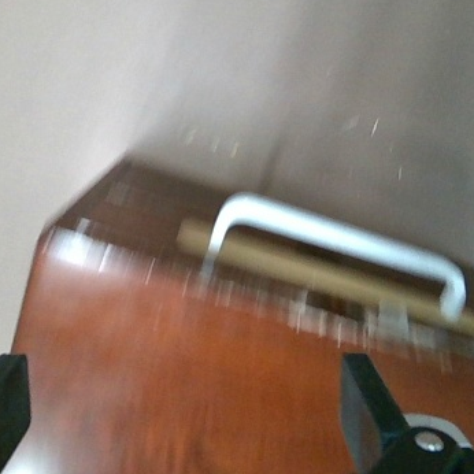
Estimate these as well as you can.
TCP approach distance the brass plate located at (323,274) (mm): 167
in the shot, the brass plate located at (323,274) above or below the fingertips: above
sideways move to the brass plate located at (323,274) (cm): right by 7.6
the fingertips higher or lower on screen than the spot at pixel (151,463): higher
